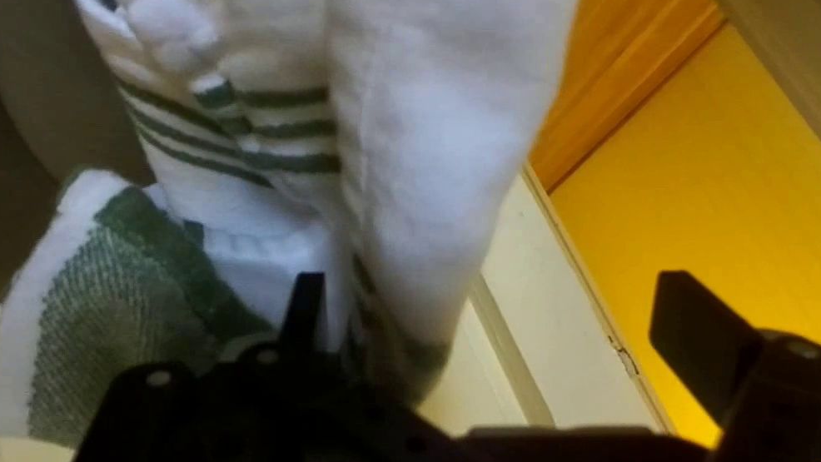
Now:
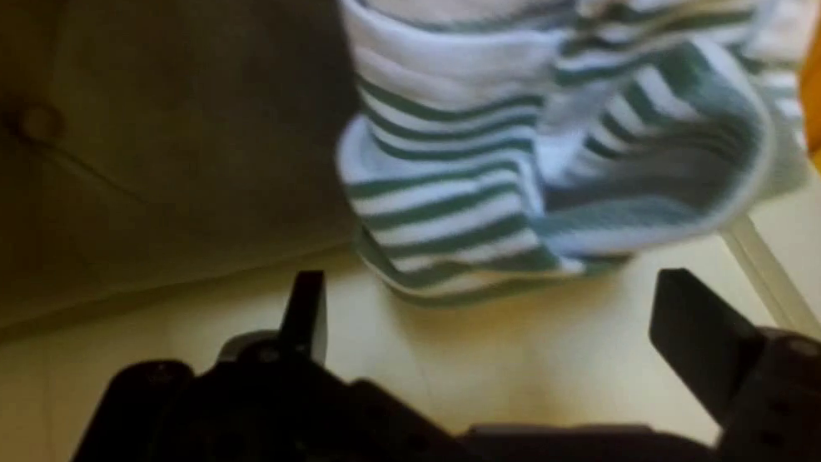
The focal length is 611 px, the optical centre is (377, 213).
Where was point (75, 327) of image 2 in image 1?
out of view
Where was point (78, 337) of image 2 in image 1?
out of view
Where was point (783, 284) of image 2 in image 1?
[494, 314]
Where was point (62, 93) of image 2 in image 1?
out of view
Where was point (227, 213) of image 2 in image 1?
out of view
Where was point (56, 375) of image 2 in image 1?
out of view
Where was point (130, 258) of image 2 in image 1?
out of view
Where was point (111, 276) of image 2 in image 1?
out of view
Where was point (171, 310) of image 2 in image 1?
out of view
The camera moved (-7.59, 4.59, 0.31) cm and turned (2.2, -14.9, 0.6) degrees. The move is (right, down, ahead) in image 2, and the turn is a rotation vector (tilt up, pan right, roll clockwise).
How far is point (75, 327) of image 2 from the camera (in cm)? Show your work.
In image 1: out of view, so can't triangulate
Depth ≈ 42.1 cm
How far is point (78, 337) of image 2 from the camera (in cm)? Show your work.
In image 1: out of view, so can't triangulate
Depth ≈ 41.8 cm
